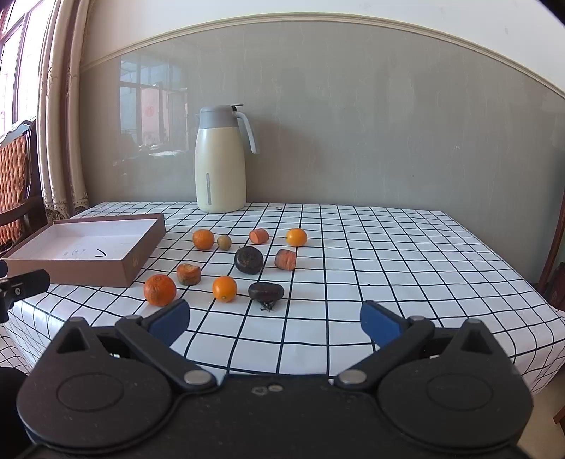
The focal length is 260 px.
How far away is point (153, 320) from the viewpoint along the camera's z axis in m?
0.094

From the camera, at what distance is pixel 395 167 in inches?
26.26

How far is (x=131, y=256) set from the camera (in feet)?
1.166

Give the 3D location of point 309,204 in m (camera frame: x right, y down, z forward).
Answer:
(0.092, -0.096, 0.716)

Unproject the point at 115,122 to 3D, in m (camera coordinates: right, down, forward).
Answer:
(-0.556, -0.406, 0.722)

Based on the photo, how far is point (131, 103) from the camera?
69.2 cm

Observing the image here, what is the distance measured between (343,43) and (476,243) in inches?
24.13

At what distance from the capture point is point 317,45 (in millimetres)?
570

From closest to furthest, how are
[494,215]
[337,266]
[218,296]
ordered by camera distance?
[218,296] < [337,266] < [494,215]

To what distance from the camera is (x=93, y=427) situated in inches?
1.27

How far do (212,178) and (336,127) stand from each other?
0.355 m

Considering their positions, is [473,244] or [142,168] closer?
[473,244]

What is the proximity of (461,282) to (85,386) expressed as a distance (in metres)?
0.449

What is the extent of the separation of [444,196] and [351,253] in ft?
1.523

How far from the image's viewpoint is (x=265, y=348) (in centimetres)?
24.7

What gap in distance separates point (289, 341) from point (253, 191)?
0.558m

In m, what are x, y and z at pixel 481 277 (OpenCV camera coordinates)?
(0.345, 0.064, 0.339)

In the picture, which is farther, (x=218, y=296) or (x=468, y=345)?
(x=218, y=296)

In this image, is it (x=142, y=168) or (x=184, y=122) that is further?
(x=142, y=168)

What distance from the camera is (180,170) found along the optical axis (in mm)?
757

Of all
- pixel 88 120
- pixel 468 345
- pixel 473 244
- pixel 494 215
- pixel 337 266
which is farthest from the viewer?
pixel 88 120

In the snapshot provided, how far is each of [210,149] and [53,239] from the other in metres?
0.462

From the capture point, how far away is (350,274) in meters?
0.381
